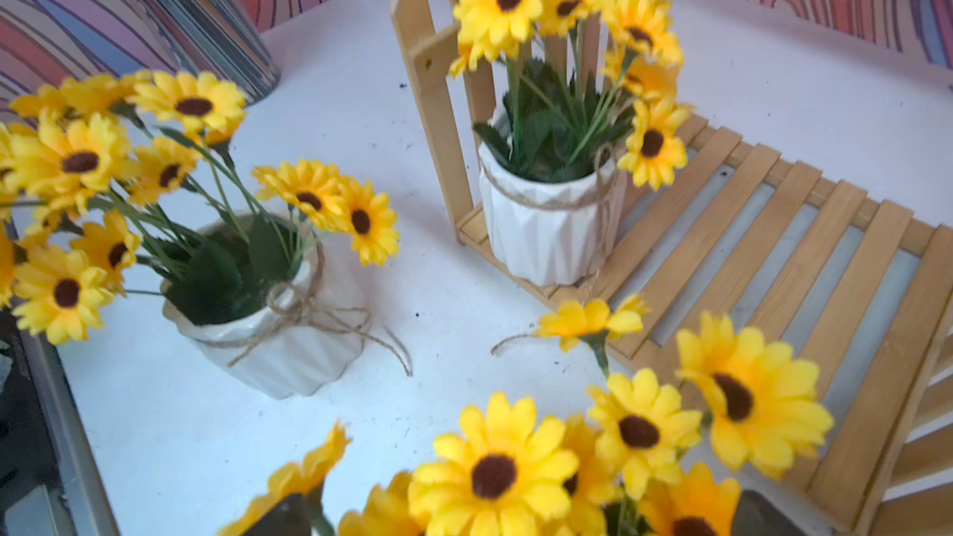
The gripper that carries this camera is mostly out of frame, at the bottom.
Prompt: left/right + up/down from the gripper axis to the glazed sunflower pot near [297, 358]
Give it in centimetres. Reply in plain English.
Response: To center the glazed sunflower pot near [297, 358] on the tool axis, the gripper moves 13.3 centimetres to the left and 6.9 centimetres down.

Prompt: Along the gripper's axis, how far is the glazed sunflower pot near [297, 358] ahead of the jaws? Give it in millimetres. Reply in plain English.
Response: Moving straight along its axis, the tool tip reaches the level of the glazed sunflower pot near [297, 358] after 139 millimetres.

